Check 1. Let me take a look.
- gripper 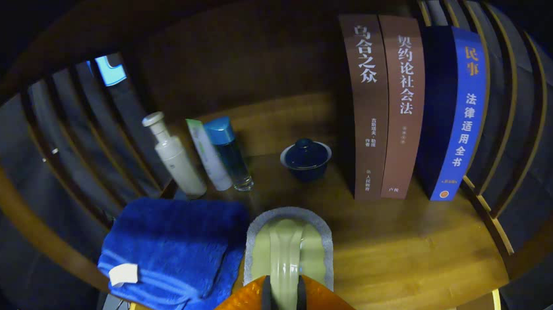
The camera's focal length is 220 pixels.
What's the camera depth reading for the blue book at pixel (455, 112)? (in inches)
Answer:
About 6.2 inches.
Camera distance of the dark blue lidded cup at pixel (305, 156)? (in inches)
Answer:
About 12.7 inches.
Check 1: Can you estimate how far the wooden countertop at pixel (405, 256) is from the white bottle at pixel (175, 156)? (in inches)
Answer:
About 13.9 inches.
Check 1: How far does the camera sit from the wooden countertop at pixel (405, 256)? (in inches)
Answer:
About 7.1 inches.
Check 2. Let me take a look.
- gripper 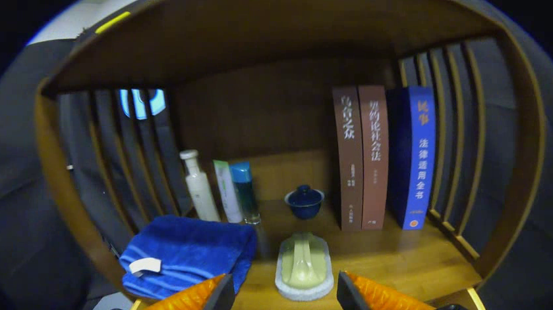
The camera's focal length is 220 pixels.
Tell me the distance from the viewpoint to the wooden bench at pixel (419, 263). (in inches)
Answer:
About 8.4 inches.
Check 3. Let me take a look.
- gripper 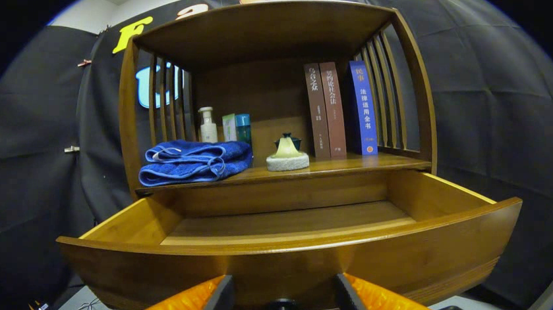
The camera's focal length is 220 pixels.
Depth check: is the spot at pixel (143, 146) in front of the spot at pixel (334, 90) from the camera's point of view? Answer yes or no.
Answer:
No.
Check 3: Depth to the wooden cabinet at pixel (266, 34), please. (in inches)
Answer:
About 17.8 inches.
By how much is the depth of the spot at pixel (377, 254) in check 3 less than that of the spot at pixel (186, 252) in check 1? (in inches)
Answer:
3.0 inches.
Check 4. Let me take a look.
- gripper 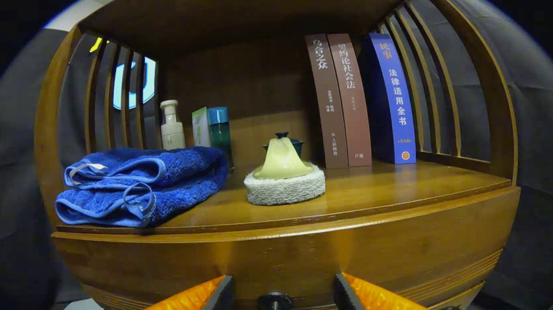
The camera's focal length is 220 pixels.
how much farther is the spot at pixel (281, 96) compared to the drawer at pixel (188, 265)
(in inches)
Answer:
About 14.3 inches.
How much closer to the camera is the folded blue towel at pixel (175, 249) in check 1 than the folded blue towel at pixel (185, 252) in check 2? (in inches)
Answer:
1.9 inches.
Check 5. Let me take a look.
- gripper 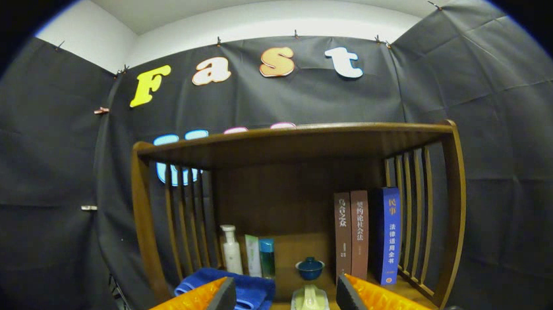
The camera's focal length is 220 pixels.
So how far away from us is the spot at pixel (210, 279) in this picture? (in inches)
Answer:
About 14.3 inches.
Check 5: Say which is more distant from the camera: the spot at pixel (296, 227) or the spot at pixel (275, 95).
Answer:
The spot at pixel (275, 95).
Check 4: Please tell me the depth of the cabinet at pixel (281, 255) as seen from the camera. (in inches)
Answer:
About 4.4 inches.
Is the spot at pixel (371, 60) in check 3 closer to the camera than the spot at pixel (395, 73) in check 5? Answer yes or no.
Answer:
Yes.
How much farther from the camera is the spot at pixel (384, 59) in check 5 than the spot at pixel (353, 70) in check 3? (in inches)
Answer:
28.3 inches.
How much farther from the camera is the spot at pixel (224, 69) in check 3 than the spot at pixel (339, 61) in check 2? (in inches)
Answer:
9.4 inches.
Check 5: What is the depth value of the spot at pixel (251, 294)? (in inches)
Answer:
About 12.7 inches.
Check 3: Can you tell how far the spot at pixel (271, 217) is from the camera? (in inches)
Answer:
About 16.7 inches.
